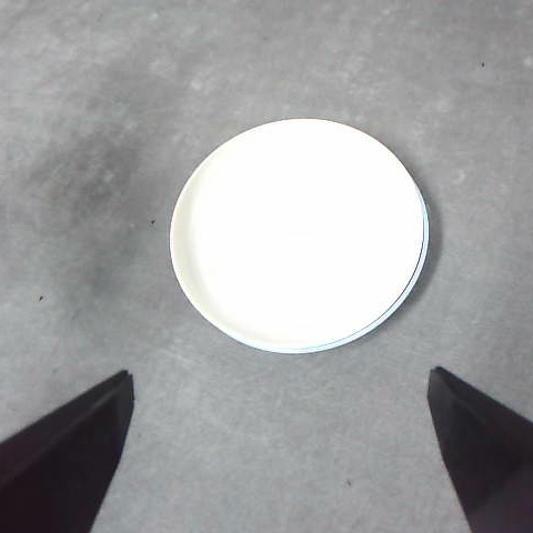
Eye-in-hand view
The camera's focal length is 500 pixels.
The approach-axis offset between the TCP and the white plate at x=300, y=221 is 31.2 centimetres.
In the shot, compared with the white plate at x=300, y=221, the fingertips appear lower.
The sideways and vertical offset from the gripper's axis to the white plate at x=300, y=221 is 1.7 centimetres right and 4.9 centimetres down.
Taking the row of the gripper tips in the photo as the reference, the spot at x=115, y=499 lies below it.
